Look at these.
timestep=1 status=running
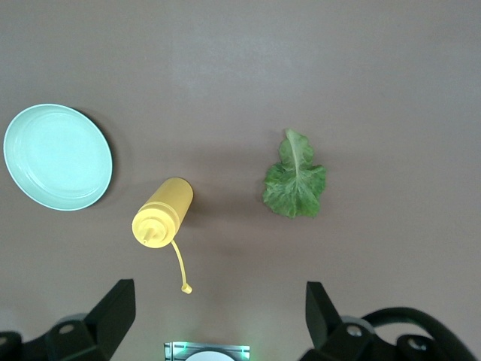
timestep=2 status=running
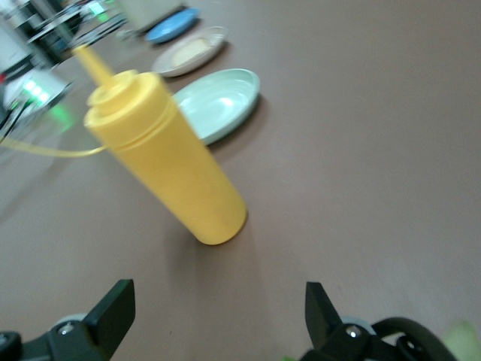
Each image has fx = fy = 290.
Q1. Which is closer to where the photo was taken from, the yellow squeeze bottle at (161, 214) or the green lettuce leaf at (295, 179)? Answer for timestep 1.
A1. The yellow squeeze bottle

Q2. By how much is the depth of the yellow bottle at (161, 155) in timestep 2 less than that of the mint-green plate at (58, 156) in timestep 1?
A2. 32.8 centimeters

